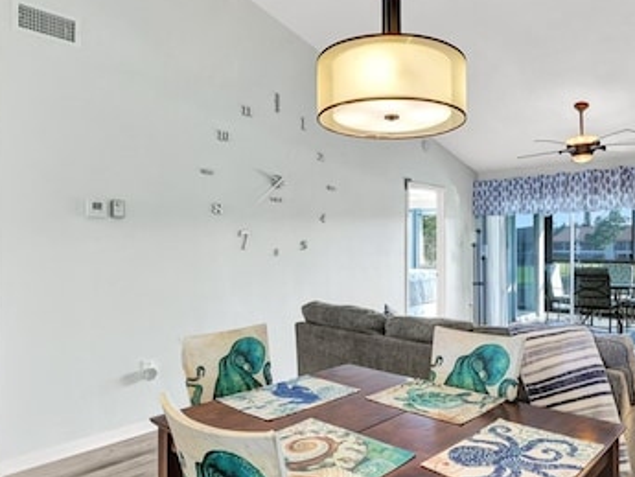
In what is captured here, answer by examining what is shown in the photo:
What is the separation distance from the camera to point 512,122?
5138 millimetres

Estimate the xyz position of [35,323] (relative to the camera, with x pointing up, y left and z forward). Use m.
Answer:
(-0.51, 1.63, 3.24)

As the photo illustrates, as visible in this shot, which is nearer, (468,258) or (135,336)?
(135,336)

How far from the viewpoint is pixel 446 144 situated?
632cm

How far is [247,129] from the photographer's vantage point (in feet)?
14.2

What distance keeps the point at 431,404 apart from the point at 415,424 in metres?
0.20

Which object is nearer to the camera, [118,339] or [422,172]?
[118,339]

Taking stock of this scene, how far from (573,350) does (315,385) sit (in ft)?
3.81

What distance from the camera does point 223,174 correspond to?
4.15m

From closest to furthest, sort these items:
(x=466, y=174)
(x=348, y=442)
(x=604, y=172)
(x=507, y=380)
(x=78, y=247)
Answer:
(x=348, y=442) < (x=507, y=380) < (x=78, y=247) < (x=604, y=172) < (x=466, y=174)

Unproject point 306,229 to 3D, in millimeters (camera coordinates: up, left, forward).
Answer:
(84, 56, 4763)

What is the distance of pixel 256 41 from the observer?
4392 mm

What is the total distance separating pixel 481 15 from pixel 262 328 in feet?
9.61

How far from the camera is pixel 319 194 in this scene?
4890 mm

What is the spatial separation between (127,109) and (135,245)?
3.09 ft

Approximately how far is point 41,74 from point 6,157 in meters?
0.56

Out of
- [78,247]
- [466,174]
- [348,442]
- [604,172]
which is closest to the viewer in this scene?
[348,442]

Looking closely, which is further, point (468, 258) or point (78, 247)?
point (468, 258)

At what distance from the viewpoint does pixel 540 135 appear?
530cm

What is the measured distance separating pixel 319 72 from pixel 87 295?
2.53 m

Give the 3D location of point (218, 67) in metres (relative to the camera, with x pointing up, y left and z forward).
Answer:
(1.37, 0.75, 4.14)

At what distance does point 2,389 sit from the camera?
123 inches

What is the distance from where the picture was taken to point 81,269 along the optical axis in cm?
344
